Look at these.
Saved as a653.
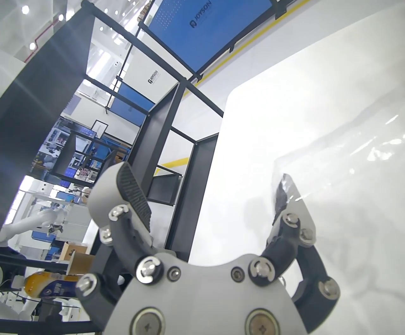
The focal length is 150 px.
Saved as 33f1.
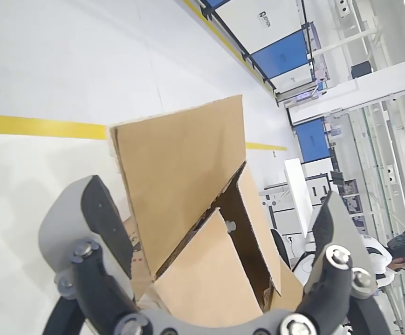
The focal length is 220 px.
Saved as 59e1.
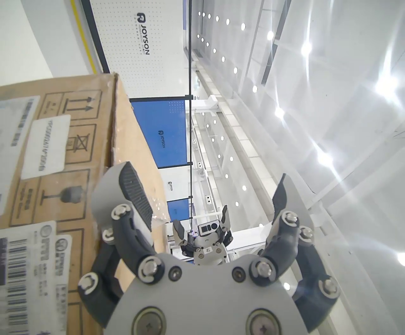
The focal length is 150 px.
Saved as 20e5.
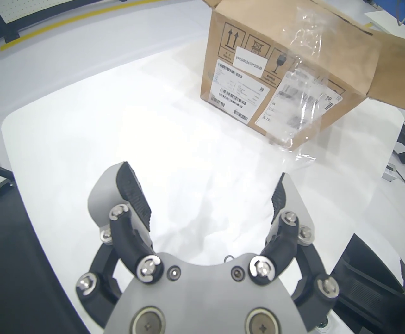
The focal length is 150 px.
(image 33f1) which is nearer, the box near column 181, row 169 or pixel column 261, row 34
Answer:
the box near column 181, row 169
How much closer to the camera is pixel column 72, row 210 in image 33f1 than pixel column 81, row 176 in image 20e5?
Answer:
6 inches
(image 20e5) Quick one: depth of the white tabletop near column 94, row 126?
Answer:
about 11 inches
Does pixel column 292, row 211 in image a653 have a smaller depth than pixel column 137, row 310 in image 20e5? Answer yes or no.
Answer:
no
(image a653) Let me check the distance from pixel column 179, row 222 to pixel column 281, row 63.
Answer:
about 32 inches
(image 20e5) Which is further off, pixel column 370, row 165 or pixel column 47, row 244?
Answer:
pixel column 370, row 165
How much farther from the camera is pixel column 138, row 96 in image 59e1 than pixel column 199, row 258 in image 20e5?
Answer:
75 inches
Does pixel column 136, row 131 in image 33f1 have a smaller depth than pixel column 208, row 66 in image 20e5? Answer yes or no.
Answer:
yes
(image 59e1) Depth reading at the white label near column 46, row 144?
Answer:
about 4 inches
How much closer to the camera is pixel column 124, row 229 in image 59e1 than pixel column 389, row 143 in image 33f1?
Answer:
211 inches
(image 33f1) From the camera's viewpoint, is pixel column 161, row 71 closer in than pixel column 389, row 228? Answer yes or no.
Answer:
yes
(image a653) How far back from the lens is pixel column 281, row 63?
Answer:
about 14 inches
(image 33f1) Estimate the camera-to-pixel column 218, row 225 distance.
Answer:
about 10 inches
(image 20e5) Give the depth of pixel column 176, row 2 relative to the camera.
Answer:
about 68 inches
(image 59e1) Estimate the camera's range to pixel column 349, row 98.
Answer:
about 130 inches
